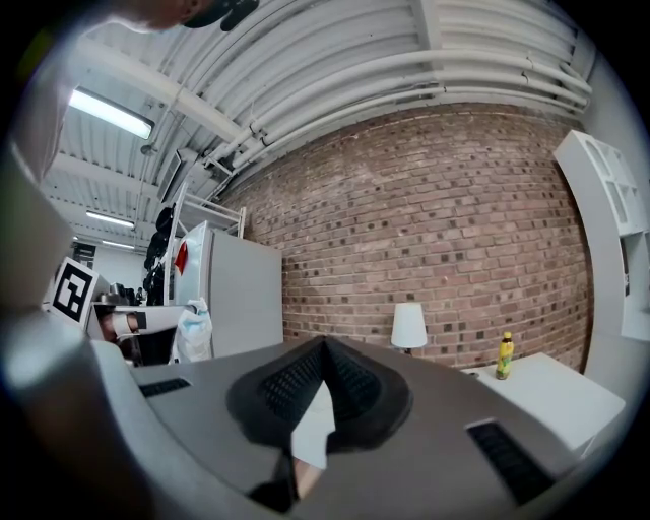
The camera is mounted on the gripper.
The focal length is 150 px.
Prompt: Depth estimate for the spot at pixel <284, 205>, please. A rough figure will do. Answer in a sentence.
Response: The spot at pixel <284, 205> has a depth from the camera of 48 inches.

Prompt: Depth estimate for the spot at pixel <400, 293>, please. A rough figure will do. Answer in a sentence.
Response: The spot at pixel <400, 293> has a depth from the camera of 29 inches.

Prompt: Depth estimate for the spot at pixel <337, 328>, please. A rough figure will do. Answer in a sentence.
Response: The spot at pixel <337, 328> has a depth from the camera of 34 inches.

Prompt: Depth estimate for the spot at pixel <217, 319>, please. A rough figure will do. Answer in a sentence.
Response: The spot at pixel <217, 319> has a depth from the camera of 23 inches.

Prompt: Depth estimate for the spot at pixel <281, 259>, please. A rough figure will do. Answer in a sentence.
Response: The spot at pixel <281, 259> has a depth from the camera of 41 inches.

Prompt: Depth estimate for the spot at pixel <285, 280>, please. A rough figure will do. Answer in a sentence.
Response: The spot at pixel <285, 280> has a depth from the camera of 43 inches.

Prompt: The spot at pixel <439, 228> is how far from the camera? A rough figure will do. Answer in a sentence.
Response: The spot at pixel <439, 228> lies at roughly 28 inches from the camera.

